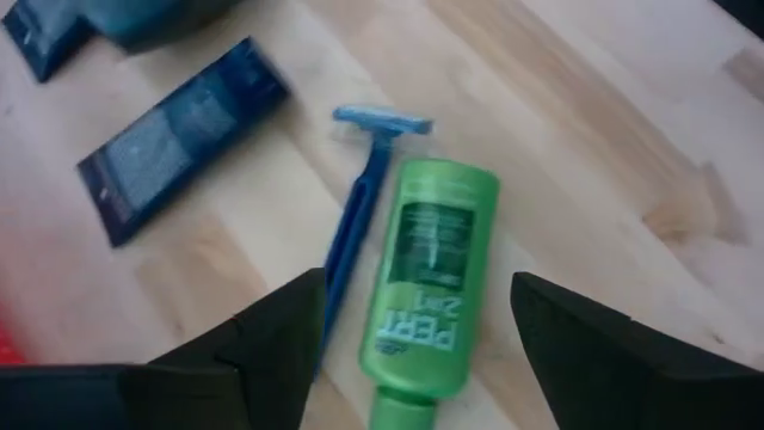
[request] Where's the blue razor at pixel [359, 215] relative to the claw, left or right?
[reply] left
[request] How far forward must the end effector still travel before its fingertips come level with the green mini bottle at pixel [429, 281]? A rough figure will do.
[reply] 0.02m
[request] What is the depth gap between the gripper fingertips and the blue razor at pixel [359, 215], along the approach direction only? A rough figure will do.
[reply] 0.05m
